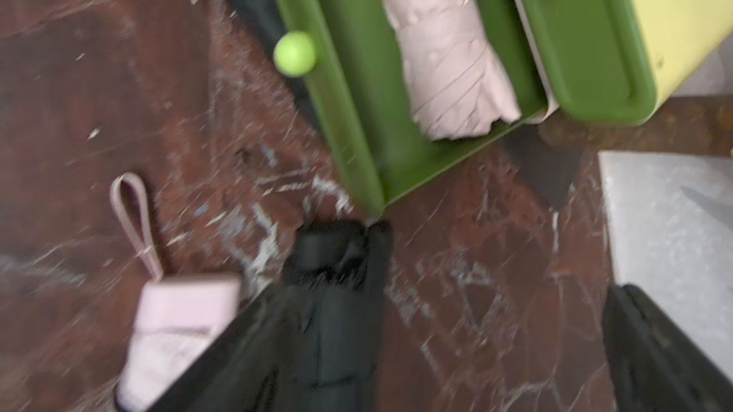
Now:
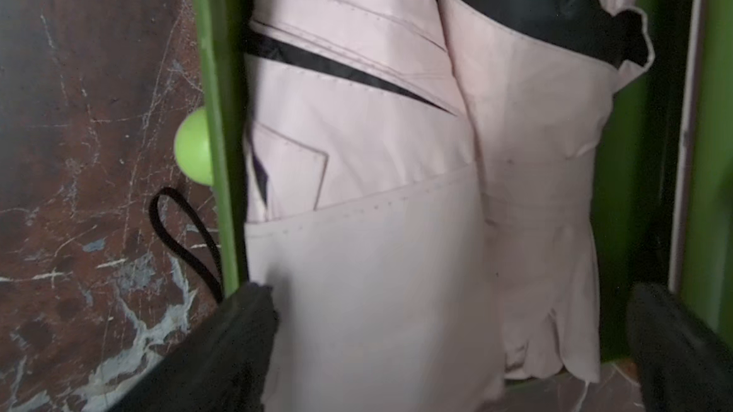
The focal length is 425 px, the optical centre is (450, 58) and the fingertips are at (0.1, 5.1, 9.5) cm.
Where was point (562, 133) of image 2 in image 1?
out of view
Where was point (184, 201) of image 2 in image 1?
[250, 162]
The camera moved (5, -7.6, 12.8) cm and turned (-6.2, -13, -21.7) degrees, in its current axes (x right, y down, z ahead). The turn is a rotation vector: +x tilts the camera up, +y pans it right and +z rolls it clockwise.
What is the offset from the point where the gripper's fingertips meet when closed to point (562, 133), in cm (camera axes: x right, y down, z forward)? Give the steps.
Match in image 1: out of view, so can't triangulate
Depth by eye ≈ 13.3 cm
Right of the camera = (x − centre x) × depth ÷ focal length = (562 − 450) × 13.3 ÷ 425 = 3.5 cm
Down from the camera = (y − centre y) × depth ÷ focal length = (133 − 58) × 13.3 ÷ 425 = 2.3 cm
Offset = (right, down, depth) − fingertips = (3.5, 2.3, 13.3) − (0.1, 5.1, 9.5) = (3.4, -2.8, 3.8) cm
Is that point where the fingertips would close? no
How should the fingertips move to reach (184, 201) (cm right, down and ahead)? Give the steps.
Match in image 1: (250, 162)
Lens distortion: small
Corrected for the turn = (250, 162) rotated by (6.2, 13, 21.7) degrees = (344, 53)
Shift in x = 344 − 184 = 160 px
Pixels from centre = 344 − 450 = -106 px
Depth = (focal length × move right − pixels from centre × move ahead) ÷ shift = (425 × 5 − (-106) × 12.8) ÷ 160 = (2125 − (-1356.8)) ÷ 160 = 3481.8 ÷ 160 = 21.8 cm
Right of the camera ≈ -13.6 cm
Down from the camera ≈ 6.8 cm
Offset = (right, down, depth) − fingertips = (-13.6, 6.8, 21.8) − (0.1, 5.1, 9.5) = (-13.7, 1.7, 12.3) cm
Is that point where the fingertips would close? no
